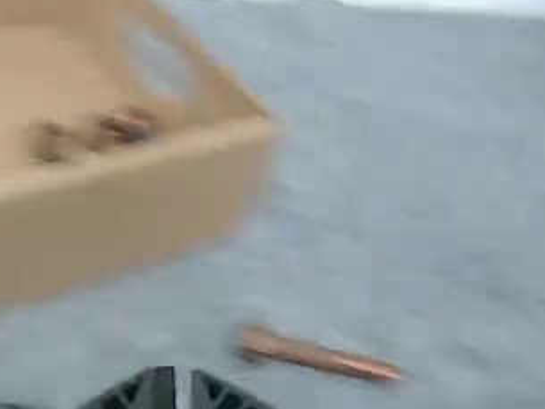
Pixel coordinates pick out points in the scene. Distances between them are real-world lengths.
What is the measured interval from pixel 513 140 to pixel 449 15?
0.515 feet

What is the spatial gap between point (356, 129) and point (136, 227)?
198 mm

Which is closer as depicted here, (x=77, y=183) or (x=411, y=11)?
(x=77, y=183)

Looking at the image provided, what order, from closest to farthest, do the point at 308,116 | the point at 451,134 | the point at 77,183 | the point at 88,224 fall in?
the point at 77,183 → the point at 88,224 → the point at 308,116 → the point at 451,134

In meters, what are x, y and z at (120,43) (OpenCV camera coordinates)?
(-0.083, -0.088, 0.442)

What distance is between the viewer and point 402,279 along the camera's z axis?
409mm

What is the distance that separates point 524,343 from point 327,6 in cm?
30.4

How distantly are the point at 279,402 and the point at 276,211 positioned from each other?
0.118 metres

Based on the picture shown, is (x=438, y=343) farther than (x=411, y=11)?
No

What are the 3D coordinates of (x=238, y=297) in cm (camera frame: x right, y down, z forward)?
(-1.5, 4.2, 36.6)

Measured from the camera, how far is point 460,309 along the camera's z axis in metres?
0.405

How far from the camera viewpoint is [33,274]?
31.5 centimetres

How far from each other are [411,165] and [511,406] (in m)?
0.165

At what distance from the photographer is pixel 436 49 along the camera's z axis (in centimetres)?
60.4

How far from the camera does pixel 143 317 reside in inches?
13.43

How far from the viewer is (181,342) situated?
0.337 metres

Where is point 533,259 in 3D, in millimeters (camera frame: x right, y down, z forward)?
(143, 31, 453)

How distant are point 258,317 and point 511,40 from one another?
392 mm

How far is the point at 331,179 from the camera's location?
0.451m

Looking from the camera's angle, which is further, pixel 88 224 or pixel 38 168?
pixel 38 168

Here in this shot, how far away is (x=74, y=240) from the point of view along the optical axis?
12.48 inches

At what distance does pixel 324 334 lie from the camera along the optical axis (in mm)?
366

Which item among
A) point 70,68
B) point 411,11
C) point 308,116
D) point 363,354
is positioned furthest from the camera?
point 411,11
